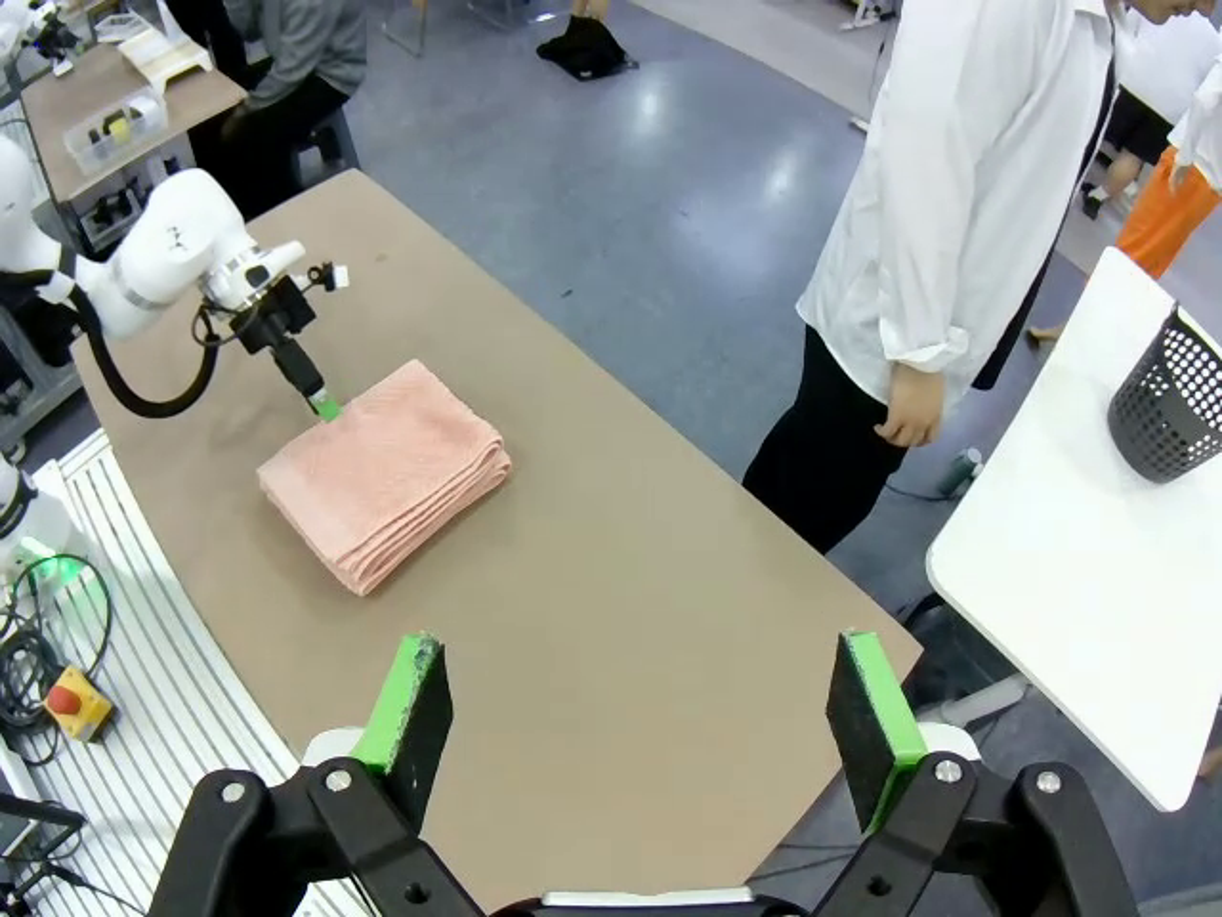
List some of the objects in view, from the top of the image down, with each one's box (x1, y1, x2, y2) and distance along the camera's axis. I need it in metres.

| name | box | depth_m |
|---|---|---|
| black bag | [537, 15, 632, 82] | 2.870 |
| clear plastic bin | [65, 88, 168, 174] | 1.345 |
| black perforated basket | [1107, 308, 1222, 483] | 0.862 |
| pink folded towel | [258, 361, 512, 596] | 0.740 |

